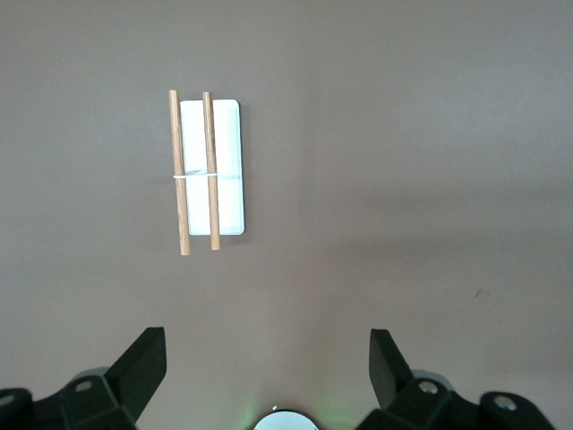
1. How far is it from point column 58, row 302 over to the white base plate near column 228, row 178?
~42.9 cm
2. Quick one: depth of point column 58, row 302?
~68.7 cm
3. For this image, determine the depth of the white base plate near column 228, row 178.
~63.0 cm
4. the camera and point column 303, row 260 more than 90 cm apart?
no
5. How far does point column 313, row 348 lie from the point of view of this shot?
~69.2 cm
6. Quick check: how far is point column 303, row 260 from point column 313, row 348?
~18.3 cm
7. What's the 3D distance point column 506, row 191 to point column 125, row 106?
~70.6 cm
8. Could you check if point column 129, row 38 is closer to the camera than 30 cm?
no
